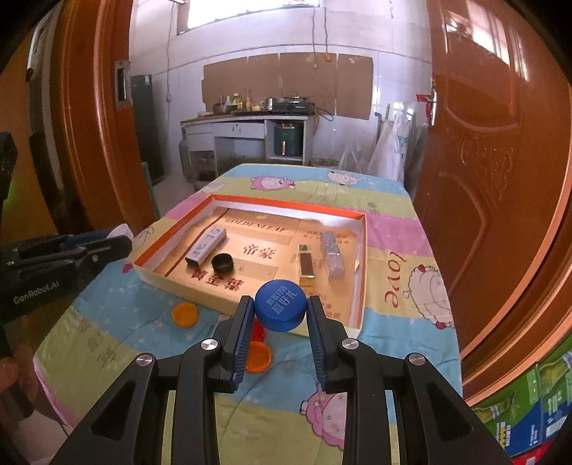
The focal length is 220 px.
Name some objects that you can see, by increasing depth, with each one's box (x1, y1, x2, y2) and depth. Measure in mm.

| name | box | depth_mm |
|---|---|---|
| orange bottle cap | [246, 341, 272, 374] | 187 |
| red plastic cap | [251, 318, 266, 342] | 208 |
| orange bottle cap | [171, 303, 199, 328] | 225 |
| gold lighter | [298, 244, 315, 287] | 262 |
| clear plastic package | [320, 231, 345, 280] | 275 |
| black bottle cap | [211, 253, 234, 274] | 292 |
| white plastic bag | [367, 111, 411, 184] | 1248 |
| white plastic bag | [337, 145, 361, 173] | 1279 |
| black gas stove | [271, 97, 315, 115] | 1425 |

